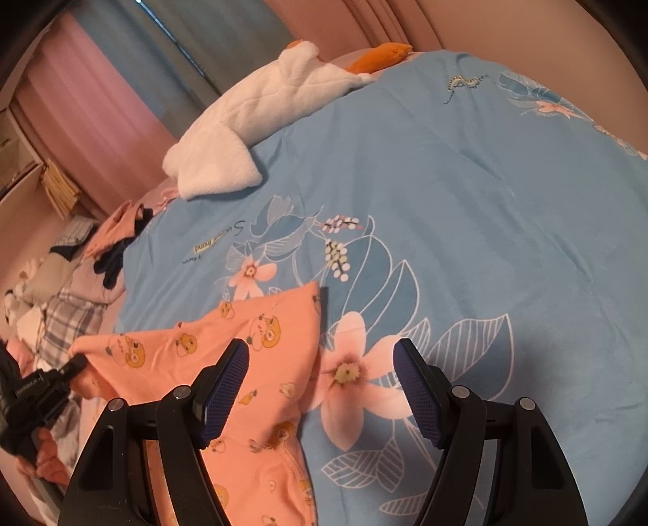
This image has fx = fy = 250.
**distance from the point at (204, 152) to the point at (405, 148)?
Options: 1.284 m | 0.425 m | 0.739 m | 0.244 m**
0.425 m

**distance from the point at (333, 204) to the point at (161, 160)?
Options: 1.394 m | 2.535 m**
1.394 m

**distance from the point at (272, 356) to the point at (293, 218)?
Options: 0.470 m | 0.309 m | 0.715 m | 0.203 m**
0.203 m

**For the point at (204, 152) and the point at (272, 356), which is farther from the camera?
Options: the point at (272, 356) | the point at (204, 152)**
the point at (204, 152)

